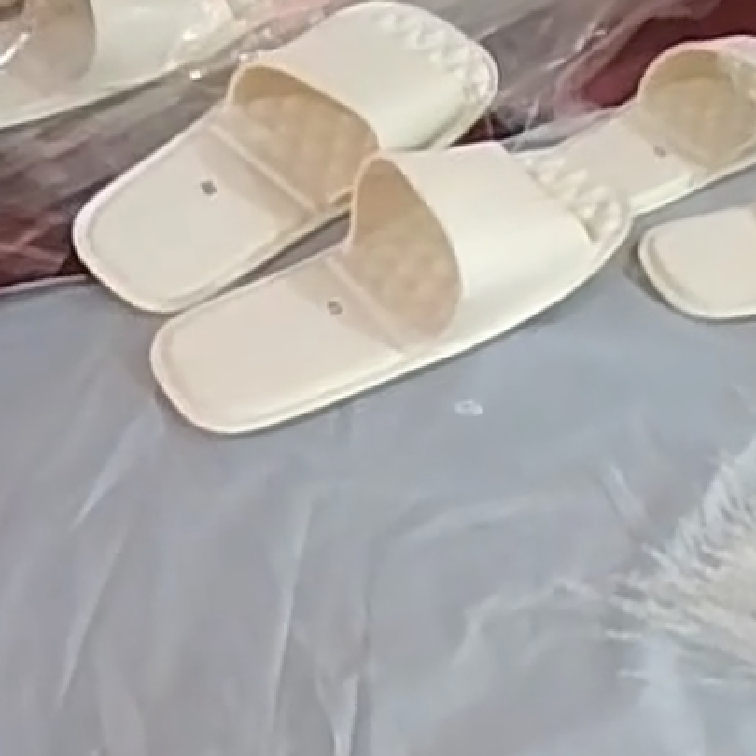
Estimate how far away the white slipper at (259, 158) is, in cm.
77.1
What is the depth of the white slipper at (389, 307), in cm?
71.1
